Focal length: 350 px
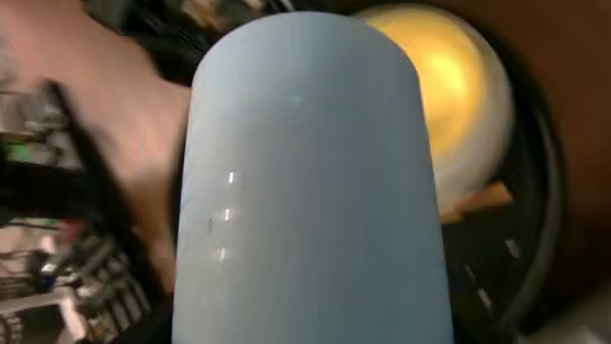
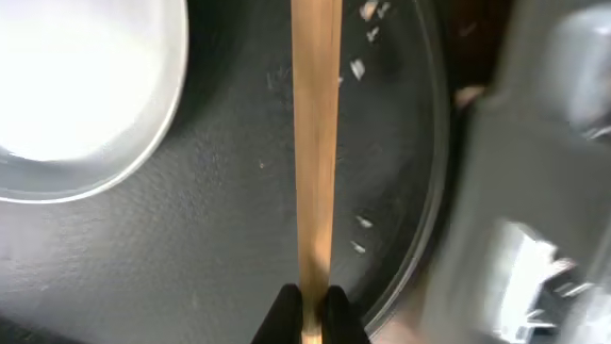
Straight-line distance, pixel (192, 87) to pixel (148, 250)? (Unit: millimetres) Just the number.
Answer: 109
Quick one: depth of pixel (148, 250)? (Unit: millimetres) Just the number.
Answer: 219
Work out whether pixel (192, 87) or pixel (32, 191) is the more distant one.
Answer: pixel (32, 191)
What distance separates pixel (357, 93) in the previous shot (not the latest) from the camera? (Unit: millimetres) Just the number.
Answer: 76
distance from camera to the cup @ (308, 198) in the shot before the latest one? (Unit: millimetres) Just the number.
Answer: 65
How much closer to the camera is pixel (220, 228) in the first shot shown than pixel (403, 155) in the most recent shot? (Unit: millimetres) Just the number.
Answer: 115
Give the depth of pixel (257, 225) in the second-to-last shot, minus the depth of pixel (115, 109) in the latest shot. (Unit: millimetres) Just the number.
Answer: -120
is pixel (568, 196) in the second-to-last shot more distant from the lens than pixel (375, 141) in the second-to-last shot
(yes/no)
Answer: yes
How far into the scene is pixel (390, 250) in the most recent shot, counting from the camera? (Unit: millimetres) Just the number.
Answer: 204
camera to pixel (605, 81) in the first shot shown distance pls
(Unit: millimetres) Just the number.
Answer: 268
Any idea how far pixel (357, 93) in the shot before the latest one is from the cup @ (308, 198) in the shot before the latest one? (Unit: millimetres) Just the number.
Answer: 27
